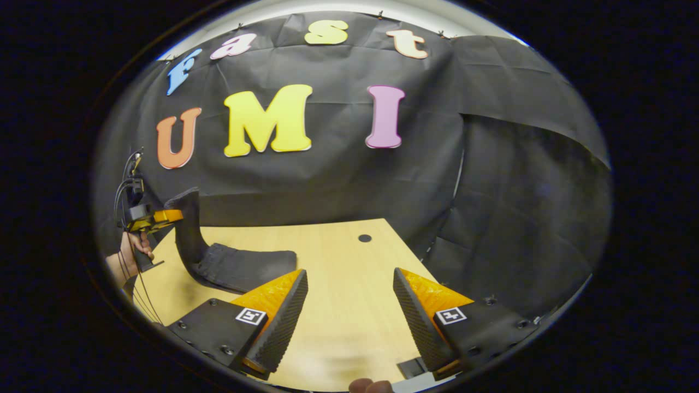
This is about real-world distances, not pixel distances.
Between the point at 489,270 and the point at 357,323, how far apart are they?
79.5 centimetres

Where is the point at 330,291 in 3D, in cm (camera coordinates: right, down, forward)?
(-5.5, 27.9, 41.4)

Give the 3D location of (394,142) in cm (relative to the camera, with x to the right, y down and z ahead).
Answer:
(17.9, -27.1, 67.0)

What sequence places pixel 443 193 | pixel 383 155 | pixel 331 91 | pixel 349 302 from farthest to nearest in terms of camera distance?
pixel 443 193 → pixel 383 155 → pixel 331 91 → pixel 349 302

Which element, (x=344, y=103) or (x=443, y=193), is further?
(x=443, y=193)

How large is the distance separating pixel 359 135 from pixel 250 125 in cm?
41.8

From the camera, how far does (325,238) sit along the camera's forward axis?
666 millimetres

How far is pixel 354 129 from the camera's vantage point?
60.9 centimetres

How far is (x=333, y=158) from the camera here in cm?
63.8

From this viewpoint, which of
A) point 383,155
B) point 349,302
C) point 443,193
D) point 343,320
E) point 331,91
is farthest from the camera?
point 443,193

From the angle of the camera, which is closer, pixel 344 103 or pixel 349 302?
pixel 349 302

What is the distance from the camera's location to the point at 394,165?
2.392ft

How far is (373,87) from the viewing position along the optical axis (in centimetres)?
55.5

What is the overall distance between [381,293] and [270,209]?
0.559 meters

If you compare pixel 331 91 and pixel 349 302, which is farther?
pixel 331 91

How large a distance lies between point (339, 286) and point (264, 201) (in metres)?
0.472

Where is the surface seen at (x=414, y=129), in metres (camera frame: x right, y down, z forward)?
(0.280, -0.355, 0.676)

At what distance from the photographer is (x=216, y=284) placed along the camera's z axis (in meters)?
0.328

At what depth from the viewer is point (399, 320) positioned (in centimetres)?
32.4

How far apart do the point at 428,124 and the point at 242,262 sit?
964 millimetres

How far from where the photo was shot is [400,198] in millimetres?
815

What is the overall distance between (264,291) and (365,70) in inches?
31.94

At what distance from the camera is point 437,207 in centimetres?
86.7
